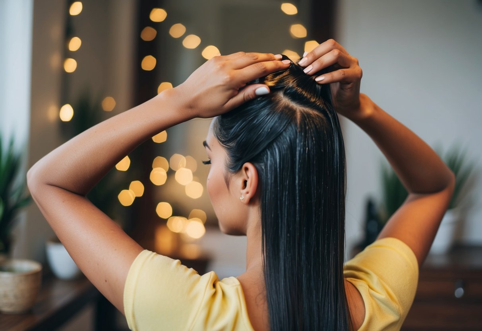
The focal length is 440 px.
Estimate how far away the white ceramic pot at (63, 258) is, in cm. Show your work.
Endpoints: (47, 242), (72, 279)
True span ~ 18.6 cm
Span in the image = sqrt((72 - 47)**2 + (279 - 242)**2) = 45 px
Distance from the camera = focal length * true span / span in the image = 440 * 18.6 / 45 = 181.9 cm
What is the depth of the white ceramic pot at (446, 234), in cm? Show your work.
Endpoints: (457, 208), (438, 255)
True span ~ 26.9 cm
Span in the image = sqrt((457 - 438)**2 + (255 - 208)**2) = 51 px
Distance from the camera = focal length * true span / span in the image = 440 * 26.9 / 51 = 232.1 cm
